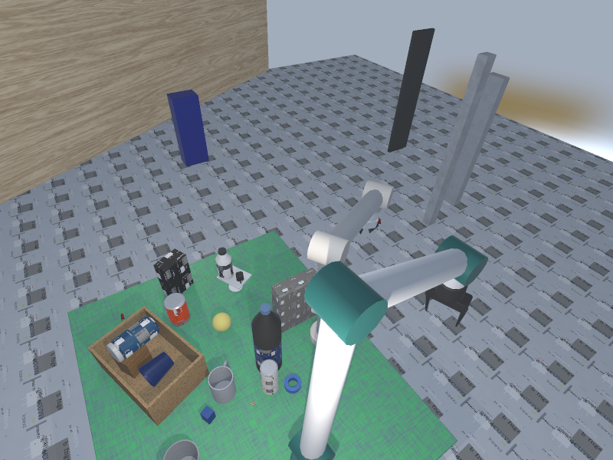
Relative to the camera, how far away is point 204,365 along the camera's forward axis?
1.110 metres

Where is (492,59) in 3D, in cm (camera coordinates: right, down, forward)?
(106.6, -97.8, 202.1)

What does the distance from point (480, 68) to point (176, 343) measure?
2.134m

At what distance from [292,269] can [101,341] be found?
73.6 centimetres

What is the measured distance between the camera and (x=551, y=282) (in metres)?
2.425

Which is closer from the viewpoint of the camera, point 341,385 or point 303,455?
point 341,385

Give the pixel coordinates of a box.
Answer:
(174, 272)

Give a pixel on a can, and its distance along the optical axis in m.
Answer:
(177, 309), 1.223 m

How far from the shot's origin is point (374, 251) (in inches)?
102.04

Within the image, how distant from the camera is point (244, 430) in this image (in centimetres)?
103.8

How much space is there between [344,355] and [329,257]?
0.347 metres

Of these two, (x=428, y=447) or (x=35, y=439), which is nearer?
(x=428, y=447)

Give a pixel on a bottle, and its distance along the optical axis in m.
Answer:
(267, 336), 1.012 m

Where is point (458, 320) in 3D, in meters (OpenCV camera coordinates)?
(0.412, 0.246, 0.954)

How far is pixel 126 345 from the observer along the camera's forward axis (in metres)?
1.065

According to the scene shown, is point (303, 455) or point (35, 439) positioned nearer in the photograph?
point (303, 455)

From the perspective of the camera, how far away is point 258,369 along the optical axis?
117.2cm

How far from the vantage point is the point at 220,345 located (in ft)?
4.066

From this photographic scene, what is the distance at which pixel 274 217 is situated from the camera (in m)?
2.840

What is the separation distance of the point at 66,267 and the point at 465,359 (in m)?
2.575
